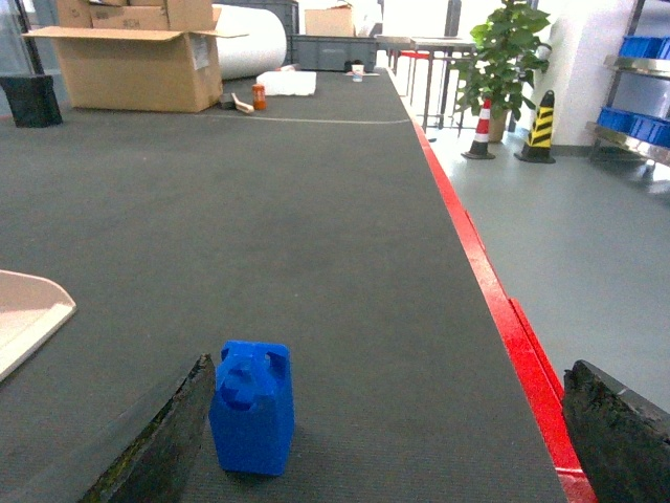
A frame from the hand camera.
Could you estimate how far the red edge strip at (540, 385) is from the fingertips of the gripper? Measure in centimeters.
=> 33.2 centimeters.
